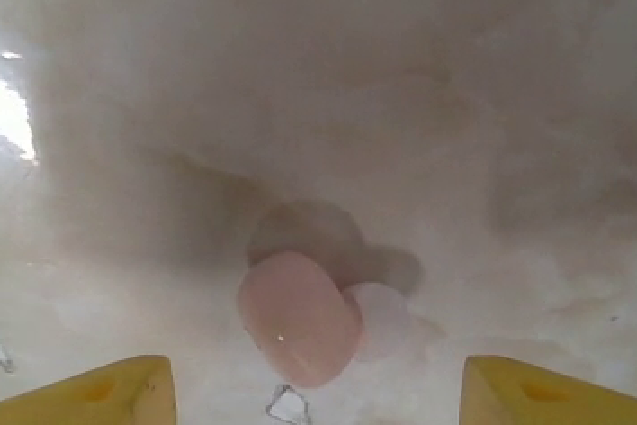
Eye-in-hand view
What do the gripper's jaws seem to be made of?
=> Yellow plastic, by the look of it
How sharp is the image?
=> The image is rather soft and blurry, with little fine detail.
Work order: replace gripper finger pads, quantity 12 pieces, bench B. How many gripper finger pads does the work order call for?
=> The work order calls for 12 pieces.
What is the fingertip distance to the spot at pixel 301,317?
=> That's about 1.0 centimeters.
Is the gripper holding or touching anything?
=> No, its jaws are open and not touching any object.
